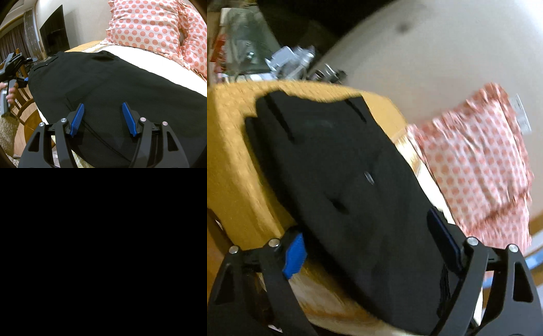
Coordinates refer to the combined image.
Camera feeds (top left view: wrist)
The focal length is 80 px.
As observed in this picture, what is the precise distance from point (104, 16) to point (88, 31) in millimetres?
245

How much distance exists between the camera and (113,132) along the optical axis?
0.095m

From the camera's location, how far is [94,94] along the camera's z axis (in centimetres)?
14.7

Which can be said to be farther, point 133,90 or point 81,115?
point 133,90

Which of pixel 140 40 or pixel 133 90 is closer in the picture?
pixel 133 90

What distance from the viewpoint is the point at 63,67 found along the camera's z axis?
0.242 meters

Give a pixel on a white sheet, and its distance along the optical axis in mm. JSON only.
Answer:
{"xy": [148, 62], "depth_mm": 251}

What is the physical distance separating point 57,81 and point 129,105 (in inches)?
7.29

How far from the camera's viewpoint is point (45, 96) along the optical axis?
0.487ft

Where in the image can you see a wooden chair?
[24,103]

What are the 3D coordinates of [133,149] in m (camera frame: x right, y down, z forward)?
(0.041, 0.088, 0.074)

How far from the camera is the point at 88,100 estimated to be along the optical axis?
5.48 inches

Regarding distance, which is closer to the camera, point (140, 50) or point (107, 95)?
point (107, 95)

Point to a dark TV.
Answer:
[54,32]

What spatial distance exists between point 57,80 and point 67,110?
10.6 cm

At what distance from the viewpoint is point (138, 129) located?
0.061 meters

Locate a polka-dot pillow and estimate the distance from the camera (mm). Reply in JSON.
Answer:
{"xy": [155, 26], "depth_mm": 252}

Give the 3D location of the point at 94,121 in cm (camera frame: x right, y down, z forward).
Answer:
(-1.4, 5.6, 10.9)

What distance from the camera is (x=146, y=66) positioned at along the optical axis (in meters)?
0.228

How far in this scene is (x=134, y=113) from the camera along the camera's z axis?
0.087 metres

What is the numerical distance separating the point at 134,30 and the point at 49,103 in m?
0.468
